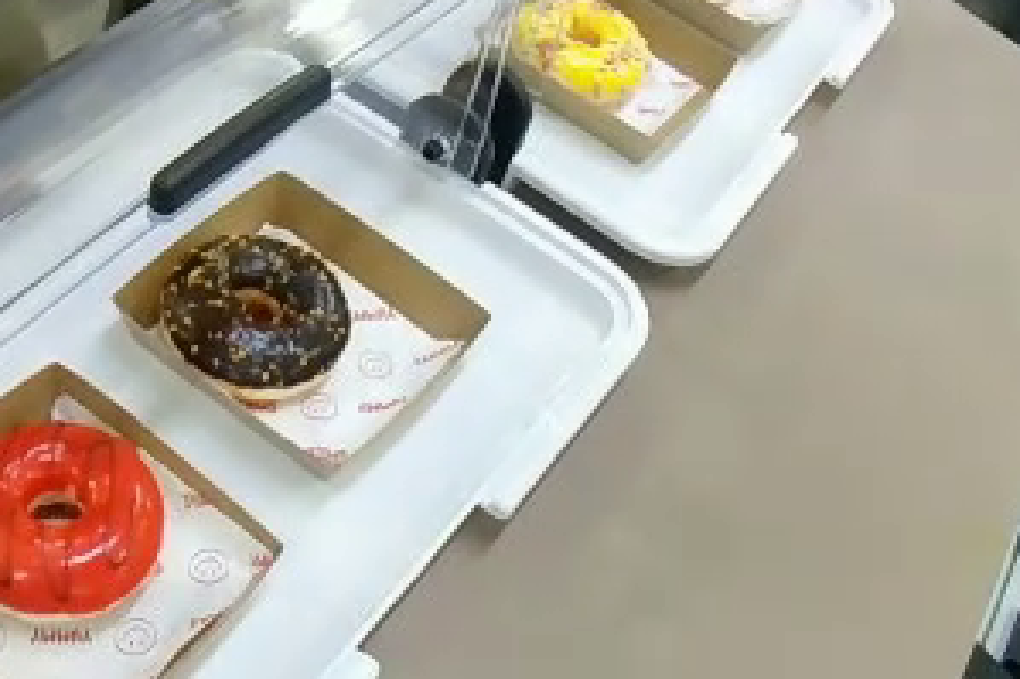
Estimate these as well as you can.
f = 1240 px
Scanning the photo bottom row first and moving up, which gets encountered earlier, the red donut at <56, 510> or the chocolate donut at <254, 312>?
=> The red donut
Measured horizontally, which is nearer the right border of the photo: the yellow sprinkled donut at <571, 32> or the chocolate donut at <254, 312>?
=> The yellow sprinkled donut
Which way, rightward or leftward in the camera's view, must the red donut at <56, 510> be slid to knock into the yellow sprinkled donut at <571, 32>?
=> Rightward
If an outpainting tool extended the scene outward past the chocolate donut at <254, 312>, away from the red donut at <56, 510>, which border would grow, left or right?
=> Right
Flicking between left and right images of a stereo camera here, which would appear to jump less: the yellow sprinkled donut at <571, 32> or the red donut at <56, 510>?
=> The yellow sprinkled donut
